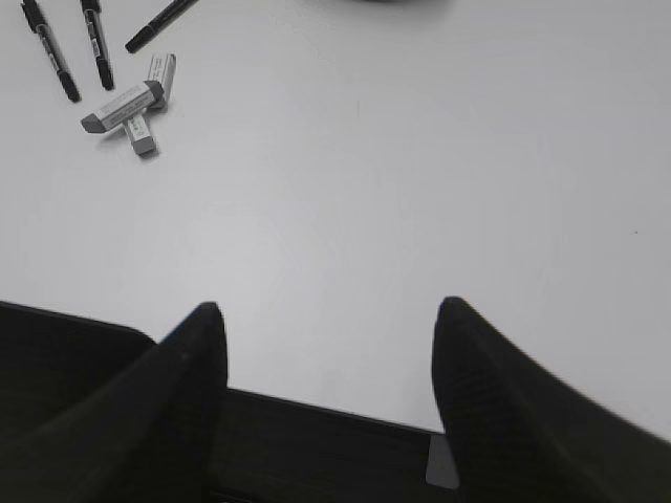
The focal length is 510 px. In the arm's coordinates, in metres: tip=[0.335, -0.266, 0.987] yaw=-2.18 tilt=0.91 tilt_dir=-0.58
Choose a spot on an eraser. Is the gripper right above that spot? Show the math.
Eraser: pixel (143, 94)
Spot straight below the gripper: (345, 439)
Gap right in the image ≈ -0.147 m
Gap up in the image ≈ 0.247 m
Image right, in the arm's axes = (cos(yaw), sin(yaw)) = (cos(-2.18), sin(-2.18)) = (-0.572, -0.820)
Image up, in the arm's axes = (-sin(yaw), cos(yaw)) = (0.820, -0.572)
Move = gap right × image right + gap up × image up = -0.147 × (-0.572, -0.820) + 0.247 × (0.820, -0.572) = (0.287, -0.021) m
Target = tip + move = (0.335, -0.266) + (0.287, -0.021) = (0.622, -0.287) m
Length of the move = √(0.287² + (-0.021)²) = 0.288 m
Lined up (within 0.02 m)? 0.288 ≥ 0.02, so no
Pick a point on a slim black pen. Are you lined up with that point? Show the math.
Slim black pen: pixel (164, 20)
Spot straight below the gripper: (345, 439)
Gap right in the image ≈ -0.150 m
Gap up in the image ≈ 0.350 m
Image right, in the arm's axes = (cos(yaw), sin(yaw)) = (cos(-2.18), sin(-2.18)) = (-0.572, -0.820)
Image up, in the arm's axes = (-sin(yaw), cos(yaw)) = (0.820, -0.572)
Move = gap right × image right + gap up × image up = -0.150 × (-0.572, -0.820) + 0.350 × (0.820, -0.572) = (0.373, -0.077) m
Target = tip + move = (0.335, -0.266) + (0.373, -0.077) = (0.708, -0.343) m
Length of the move = √(0.373² + (-0.077)²) = 0.381 m
Lined up (within 0.02 m)? 0.381 ≥ 0.02, so no
